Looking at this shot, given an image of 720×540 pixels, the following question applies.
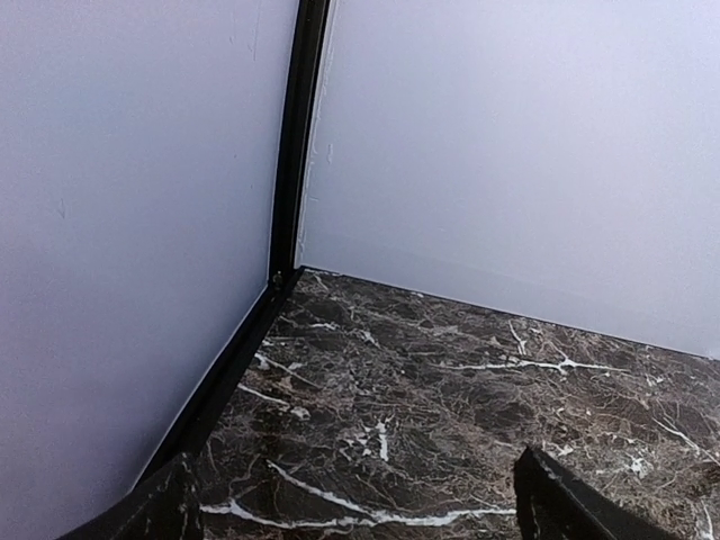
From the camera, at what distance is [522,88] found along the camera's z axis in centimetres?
40.1

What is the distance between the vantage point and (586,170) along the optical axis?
0.43 m

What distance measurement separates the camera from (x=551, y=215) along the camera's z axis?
0.46 meters

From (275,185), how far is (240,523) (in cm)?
38.3

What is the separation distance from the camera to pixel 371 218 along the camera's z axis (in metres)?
0.51

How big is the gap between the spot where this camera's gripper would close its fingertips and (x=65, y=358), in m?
0.16

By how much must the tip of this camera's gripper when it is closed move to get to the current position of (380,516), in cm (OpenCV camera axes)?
(1.8, 11.4, 13.6)

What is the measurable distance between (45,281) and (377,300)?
1.239ft

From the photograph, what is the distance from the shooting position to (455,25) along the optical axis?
38.3cm

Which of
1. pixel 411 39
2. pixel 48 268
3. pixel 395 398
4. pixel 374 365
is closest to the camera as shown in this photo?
pixel 48 268

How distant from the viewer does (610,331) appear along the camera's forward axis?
51.3cm

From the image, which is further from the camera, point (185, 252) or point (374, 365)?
point (374, 365)

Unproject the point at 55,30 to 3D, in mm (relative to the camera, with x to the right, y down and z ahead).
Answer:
(-122, -100, 105)

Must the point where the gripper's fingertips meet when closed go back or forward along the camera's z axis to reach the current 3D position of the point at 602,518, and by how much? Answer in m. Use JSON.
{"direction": "back", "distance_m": 0.039}

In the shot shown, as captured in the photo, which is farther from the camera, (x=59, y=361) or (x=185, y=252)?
(x=185, y=252)

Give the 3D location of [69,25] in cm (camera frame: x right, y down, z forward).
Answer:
(-12.1, -10.6, 11.1)

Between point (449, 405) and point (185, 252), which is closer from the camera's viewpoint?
point (185, 252)

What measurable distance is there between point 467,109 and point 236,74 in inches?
10.85

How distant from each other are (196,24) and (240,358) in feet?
0.93

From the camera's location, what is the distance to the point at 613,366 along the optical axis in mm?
417

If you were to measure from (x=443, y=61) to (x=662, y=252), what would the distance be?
419 millimetres

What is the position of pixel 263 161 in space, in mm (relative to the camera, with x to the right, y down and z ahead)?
(-98, -124, 415)

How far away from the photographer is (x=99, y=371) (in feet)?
0.61

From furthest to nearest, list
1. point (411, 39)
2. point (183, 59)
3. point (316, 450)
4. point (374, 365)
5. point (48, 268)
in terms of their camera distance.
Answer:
point (411, 39) > point (374, 365) > point (316, 450) > point (183, 59) > point (48, 268)

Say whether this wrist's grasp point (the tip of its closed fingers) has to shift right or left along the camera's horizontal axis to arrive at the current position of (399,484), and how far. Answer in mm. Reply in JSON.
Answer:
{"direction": "right", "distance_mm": 34}

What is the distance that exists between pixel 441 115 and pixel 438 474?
1.271 feet

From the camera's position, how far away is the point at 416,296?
49.4 centimetres
